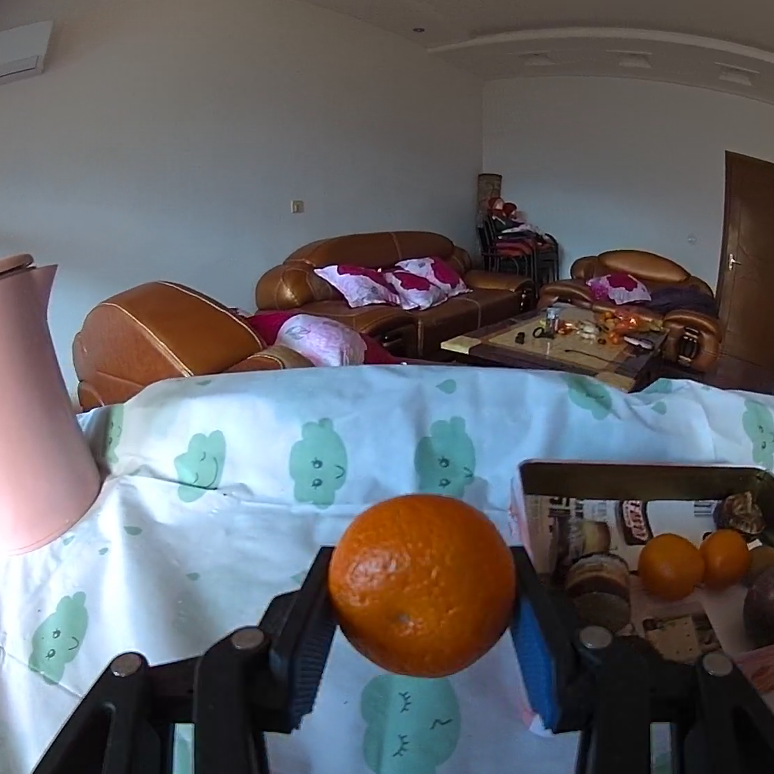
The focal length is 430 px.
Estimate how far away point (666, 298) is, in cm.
292.3
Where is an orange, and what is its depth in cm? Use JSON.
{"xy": [420, 569], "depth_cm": 8.9}
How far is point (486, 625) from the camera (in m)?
0.089
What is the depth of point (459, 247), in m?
3.863
